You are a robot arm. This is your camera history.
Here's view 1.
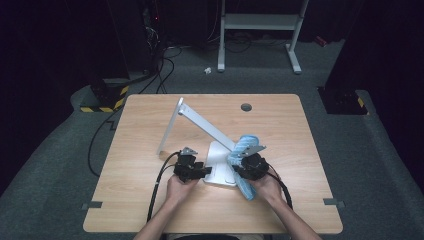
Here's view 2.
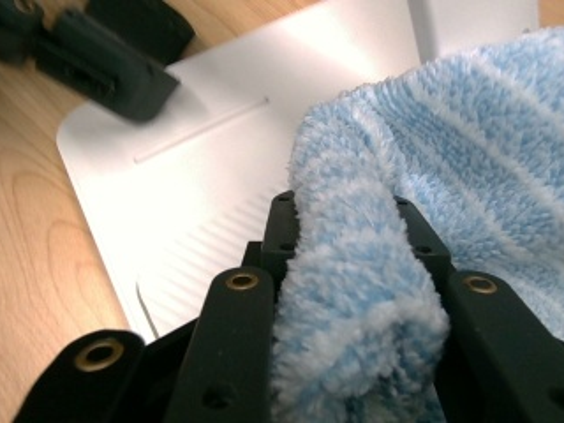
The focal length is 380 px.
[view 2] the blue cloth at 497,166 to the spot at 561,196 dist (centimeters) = 2.0
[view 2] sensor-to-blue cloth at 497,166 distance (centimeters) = 11.1
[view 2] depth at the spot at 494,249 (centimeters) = 11.0
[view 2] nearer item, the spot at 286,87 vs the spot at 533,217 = spot at 533,217
